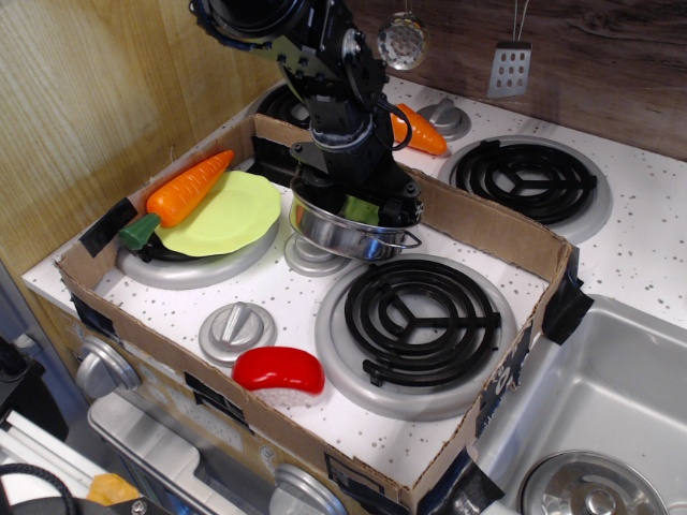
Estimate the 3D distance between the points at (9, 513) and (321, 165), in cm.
27.6
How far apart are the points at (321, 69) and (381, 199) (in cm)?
13.0
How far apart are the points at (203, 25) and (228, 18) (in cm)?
2.9
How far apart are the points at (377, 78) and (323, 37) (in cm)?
7.2
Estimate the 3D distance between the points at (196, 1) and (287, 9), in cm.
5.0
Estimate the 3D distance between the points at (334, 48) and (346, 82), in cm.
4.3
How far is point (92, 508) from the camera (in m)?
0.269
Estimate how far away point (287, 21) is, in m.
0.278
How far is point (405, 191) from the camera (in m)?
0.426
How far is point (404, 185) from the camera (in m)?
0.429
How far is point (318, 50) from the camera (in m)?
0.320
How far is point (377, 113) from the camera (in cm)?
41.2
